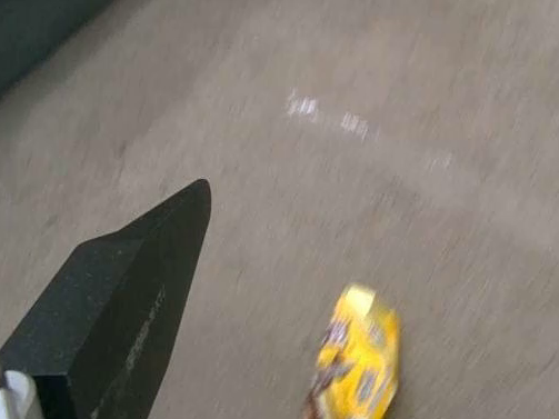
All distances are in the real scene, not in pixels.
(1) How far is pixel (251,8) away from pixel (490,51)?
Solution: about 35.3 cm
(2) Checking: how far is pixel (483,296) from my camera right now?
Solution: about 46.4 cm
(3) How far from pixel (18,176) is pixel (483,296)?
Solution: about 57.1 cm
